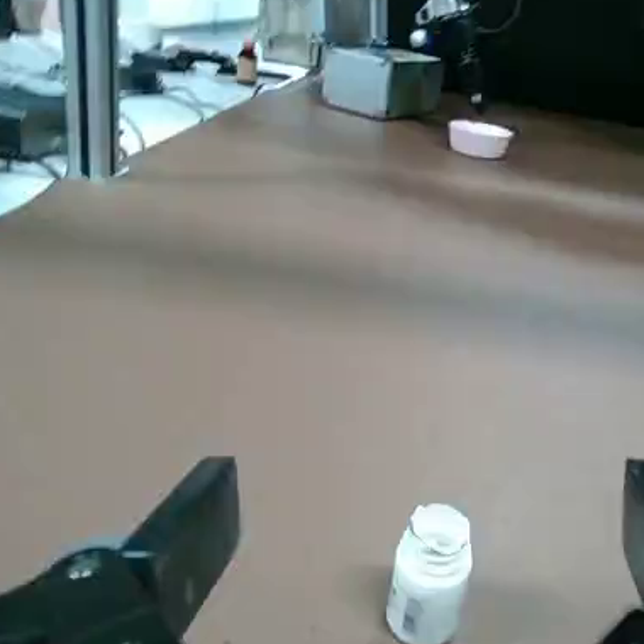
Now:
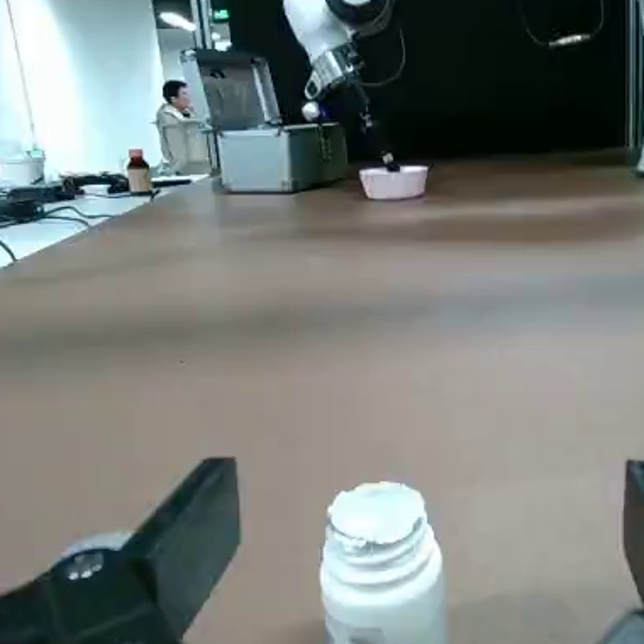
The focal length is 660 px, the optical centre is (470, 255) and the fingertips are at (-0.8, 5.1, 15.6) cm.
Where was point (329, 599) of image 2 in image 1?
[399, 572]
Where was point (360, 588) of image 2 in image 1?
[420, 573]
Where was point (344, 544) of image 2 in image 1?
[417, 544]
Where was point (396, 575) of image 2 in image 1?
[444, 572]
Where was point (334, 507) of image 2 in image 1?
[415, 516]
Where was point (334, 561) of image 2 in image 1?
[407, 551]
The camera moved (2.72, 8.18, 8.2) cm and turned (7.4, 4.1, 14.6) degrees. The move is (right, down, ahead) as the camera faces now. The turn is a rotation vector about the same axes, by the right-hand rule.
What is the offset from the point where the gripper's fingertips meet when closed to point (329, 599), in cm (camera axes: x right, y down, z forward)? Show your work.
In image 1: (399, 572)
Lens distortion: small
Without the rotation = (399, 572) rotated by (-7.4, -4.1, -14.6) degrees = (445, 701)
Shift in x = 445 - 329 = 116 px
Pixels from centre = 445 - 470 = -25 px
Depth = (focal length * move right - pixels from centre * move ahead) / shift = (660 * 2.72 - (-25) * 8.2) / 116 = (1795.2 - (-205)) / 116 = 2000.2 / 116 = 17.2 cm
Right of the camera = (x - centre x) * depth / focal length = (329 - 470) * 17.2 / 660 = -3.7 cm
Down from the camera = (y - centre y) * depth / focal length = (599 - 255) * 17.2 / 660 = 9.0 cm
Offset = (right, down, depth) - fingertips = (-3.7, 9.0, 17.2) - (-0.8, 5.1, 15.6) = (-2.9, 3.9, 1.6) cm
Would closing now pinch that exact spot? no
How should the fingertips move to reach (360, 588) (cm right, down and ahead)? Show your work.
In image 1: (420, 573)
Lens distortion: small
Without the rotation = (420, 573) rotated by (-7.4, -4.1, -14.6) degrees = (467, 695)
Shift in x = 467 - 360 = 107 px
Pixels from centre = 467 - 470 = -3 px
Depth = (focal length * move right - pixels from centre * move ahead) / shift = (660 * 2.72 - (-3) * 8.2) / 107 = (1795.2 - (-24.6)) / 107 = 1819.8 / 107 = 17.0 cm
Right of the camera = (x - centre x) * depth / focal length = (360 - 470) * 17.0 / 660 = -2.8 cm
Down from the camera = (y - centre y) * depth / focal length = (588 - 255) * 17.0 / 660 = 8.6 cm
Offset = (right, down, depth) - fingertips = (-2.8, 8.6, 17.0) - (-0.8, 5.1, 15.6) = (-2.0, 3.5, 1.4) cm
Would closing now pinch that exact spot? no
